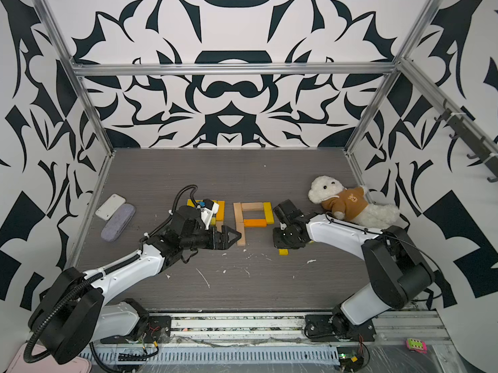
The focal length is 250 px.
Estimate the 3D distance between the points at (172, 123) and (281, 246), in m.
0.712
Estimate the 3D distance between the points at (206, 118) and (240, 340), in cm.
85.4
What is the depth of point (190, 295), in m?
0.829
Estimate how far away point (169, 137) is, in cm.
122.5
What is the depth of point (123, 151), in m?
1.243
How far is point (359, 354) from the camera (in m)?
0.721
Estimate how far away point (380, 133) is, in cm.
105.7
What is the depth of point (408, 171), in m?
0.882
